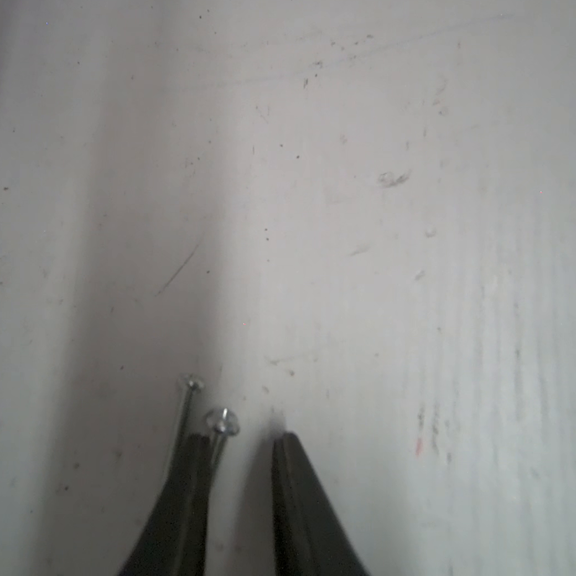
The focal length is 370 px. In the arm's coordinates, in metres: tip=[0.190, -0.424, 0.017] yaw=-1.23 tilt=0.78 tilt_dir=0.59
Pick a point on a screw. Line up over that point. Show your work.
Screw: at (222, 422)
Where the gripper would land: (251, 440)
Gap right in the image ≈ -0.008 m
Gap up in the image ≈ 0.004 m
Image right, in the arm's axes = (cos(yaw), sin(yaw)) = (cos(-1.23), sin(-1.23)) = (0.334, -0.942)
Image up, in the arm's axes = (-sin(yaw), cos(yaw)) = (0.942, 0.334)
Move = gap right * image right + gap up * image up = -0.008 * (0.334, -0.942) + 0.004 * (0.942, 0.334) = (0.001, 0.009) m
Goal = tip + move = (0.190, -0.424) + (0.001, 0.009) = (0.191, -0.415) m
Distance to move = sqrt(0.001^2 + 0.009^2) = 0.009 m
Lined up to begin with (within 0.02 m)? 0.009 < 0.02, so yes
